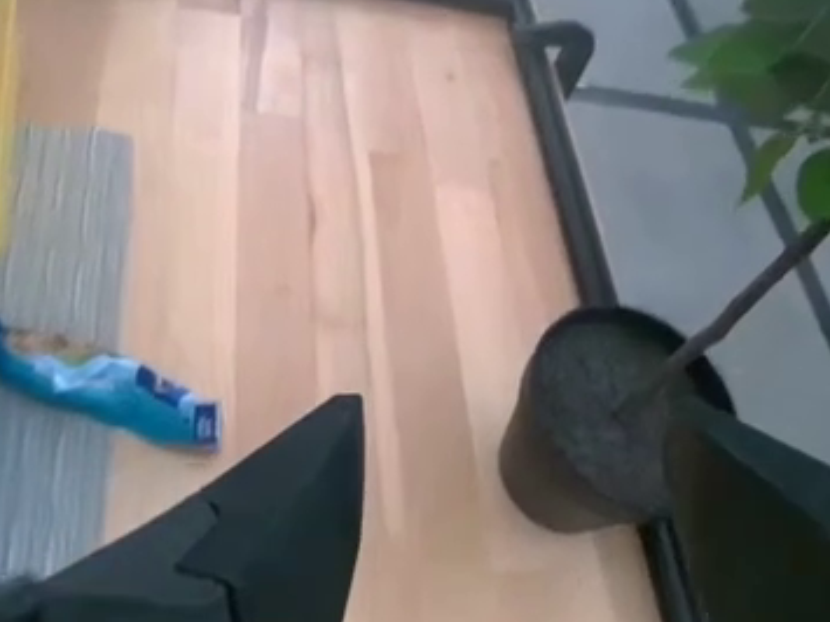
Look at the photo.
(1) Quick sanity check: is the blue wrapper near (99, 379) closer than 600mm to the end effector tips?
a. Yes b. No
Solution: a. Yes
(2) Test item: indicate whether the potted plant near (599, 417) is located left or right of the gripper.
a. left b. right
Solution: b. right
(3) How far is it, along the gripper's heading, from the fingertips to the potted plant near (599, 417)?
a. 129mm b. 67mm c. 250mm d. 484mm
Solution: c. 250mm
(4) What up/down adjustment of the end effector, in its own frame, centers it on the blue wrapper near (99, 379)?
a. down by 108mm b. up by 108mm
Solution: a. down by 108mm
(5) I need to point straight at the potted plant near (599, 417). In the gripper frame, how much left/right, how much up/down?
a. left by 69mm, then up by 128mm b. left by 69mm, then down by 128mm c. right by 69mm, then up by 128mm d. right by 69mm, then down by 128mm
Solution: d. right by 69mm, then down by 128mm
